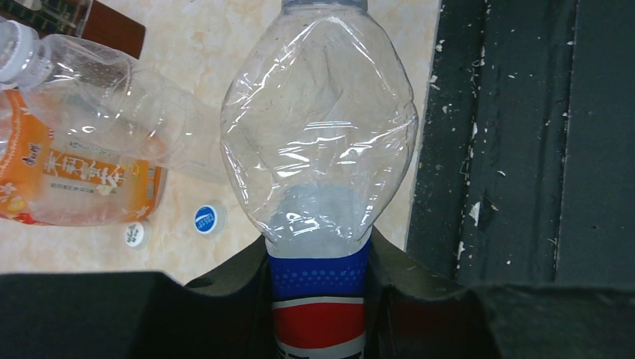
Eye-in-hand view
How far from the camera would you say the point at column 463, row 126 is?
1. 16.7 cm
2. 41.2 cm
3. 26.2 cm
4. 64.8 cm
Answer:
3.
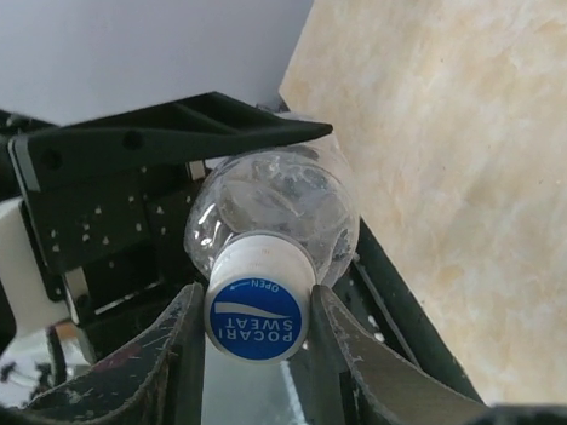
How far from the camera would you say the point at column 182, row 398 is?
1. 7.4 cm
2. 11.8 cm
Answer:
1.
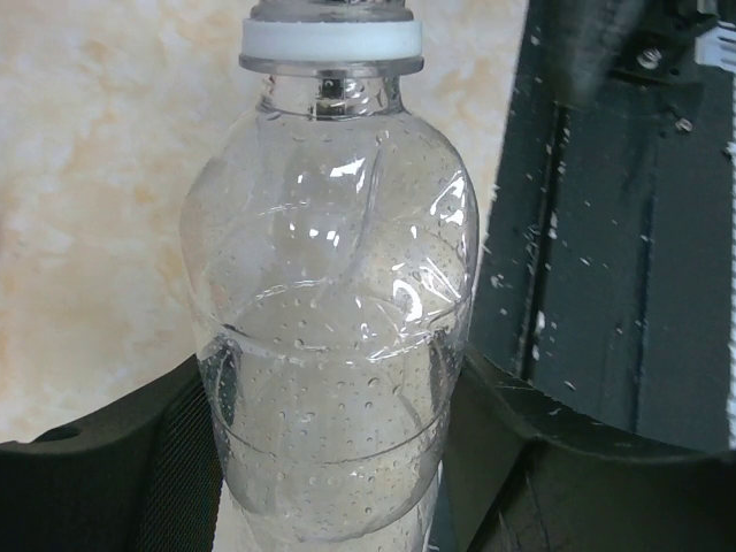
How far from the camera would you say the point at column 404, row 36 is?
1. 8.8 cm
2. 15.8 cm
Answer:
1.
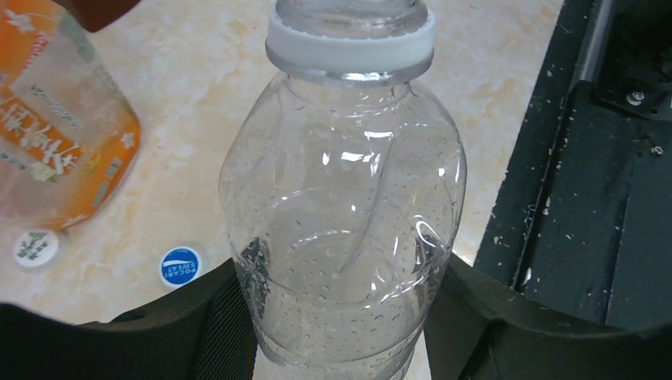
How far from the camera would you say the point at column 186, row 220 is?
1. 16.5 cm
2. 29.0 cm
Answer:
2.
